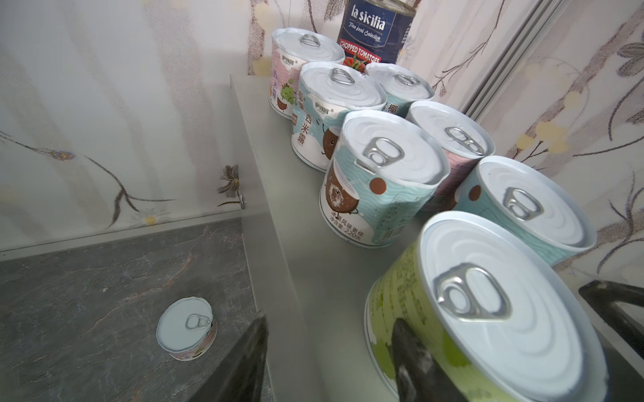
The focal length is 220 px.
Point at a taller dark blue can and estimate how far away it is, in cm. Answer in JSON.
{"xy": [378, 31], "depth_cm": 22.6}
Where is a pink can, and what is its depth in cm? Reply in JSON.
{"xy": [186, 328], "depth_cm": 34.4}
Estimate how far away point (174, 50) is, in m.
0.329
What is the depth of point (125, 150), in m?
0.391
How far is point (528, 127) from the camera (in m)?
0.602
